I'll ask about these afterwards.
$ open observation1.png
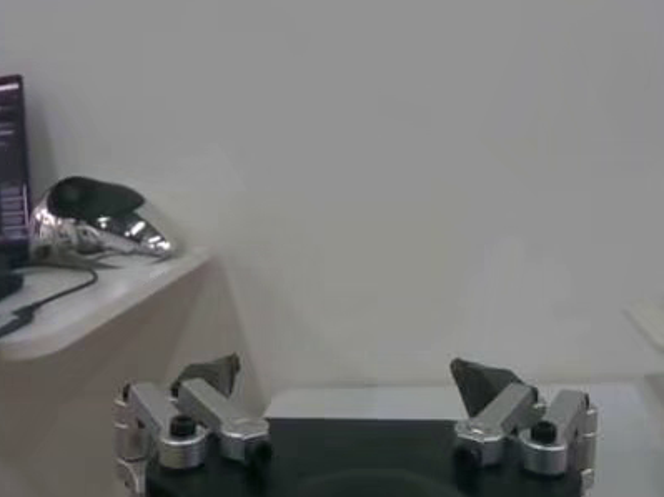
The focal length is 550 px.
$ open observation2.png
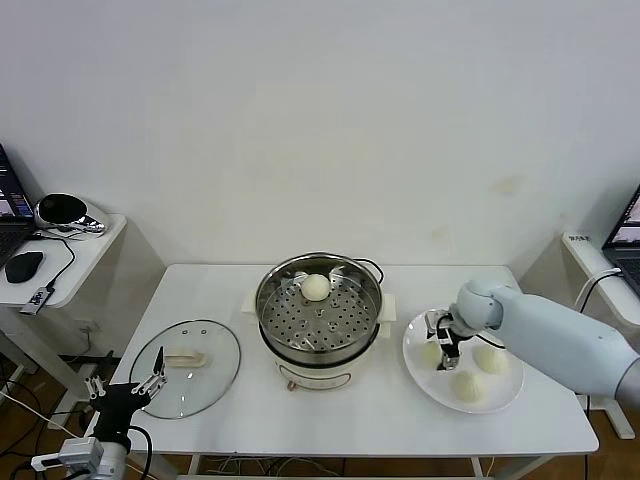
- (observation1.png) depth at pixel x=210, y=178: 746 mm
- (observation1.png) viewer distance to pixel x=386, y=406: 692 mm
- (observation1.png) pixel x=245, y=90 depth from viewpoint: 716 mm
